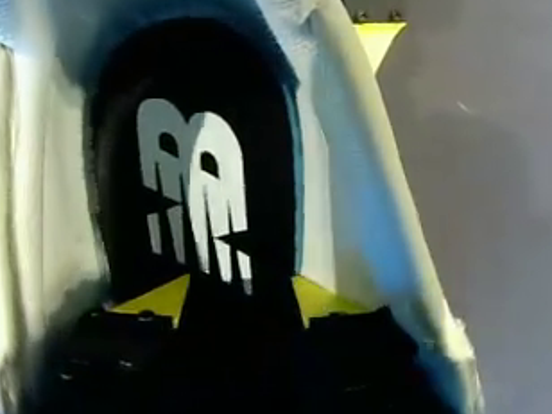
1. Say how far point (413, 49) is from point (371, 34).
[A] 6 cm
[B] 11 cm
A
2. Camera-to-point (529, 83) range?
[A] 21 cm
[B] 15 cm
B
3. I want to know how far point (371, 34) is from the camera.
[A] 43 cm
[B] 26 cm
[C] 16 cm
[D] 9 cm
D
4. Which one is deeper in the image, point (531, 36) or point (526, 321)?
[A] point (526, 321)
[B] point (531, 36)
A
